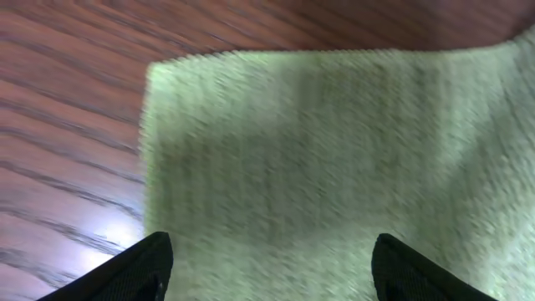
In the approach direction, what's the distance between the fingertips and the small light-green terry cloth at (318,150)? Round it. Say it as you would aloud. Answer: Three centimetres
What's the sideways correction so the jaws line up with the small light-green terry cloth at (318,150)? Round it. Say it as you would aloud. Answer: Right two centimetres
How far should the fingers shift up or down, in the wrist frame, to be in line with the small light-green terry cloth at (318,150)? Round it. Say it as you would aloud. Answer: Up two centimetres
